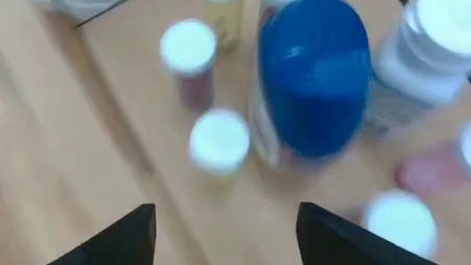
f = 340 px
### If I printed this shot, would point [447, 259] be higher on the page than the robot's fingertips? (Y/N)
N

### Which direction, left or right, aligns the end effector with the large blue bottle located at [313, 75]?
right

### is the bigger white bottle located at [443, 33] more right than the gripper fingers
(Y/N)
Y

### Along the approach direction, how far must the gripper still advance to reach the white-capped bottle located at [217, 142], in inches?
1.8

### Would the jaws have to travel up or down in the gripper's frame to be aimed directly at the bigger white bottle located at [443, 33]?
up

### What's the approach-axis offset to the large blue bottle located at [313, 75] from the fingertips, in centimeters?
2.8

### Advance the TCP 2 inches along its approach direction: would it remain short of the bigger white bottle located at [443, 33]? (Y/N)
N

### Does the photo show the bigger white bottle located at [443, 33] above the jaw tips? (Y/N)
Y

